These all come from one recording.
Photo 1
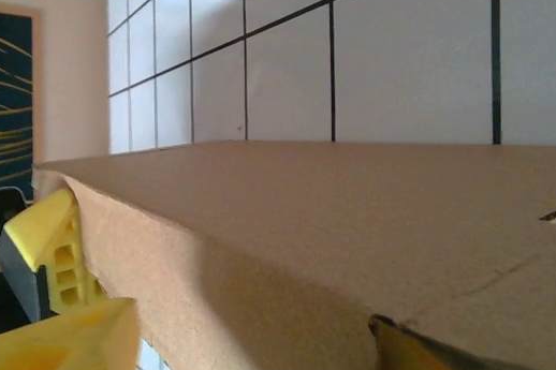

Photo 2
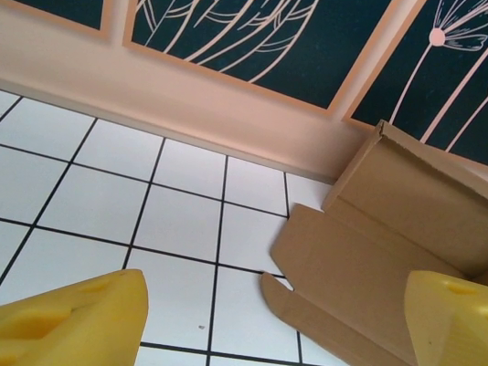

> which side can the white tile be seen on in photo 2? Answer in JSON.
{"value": "left"}
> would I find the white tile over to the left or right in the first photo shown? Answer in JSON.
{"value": "right"}
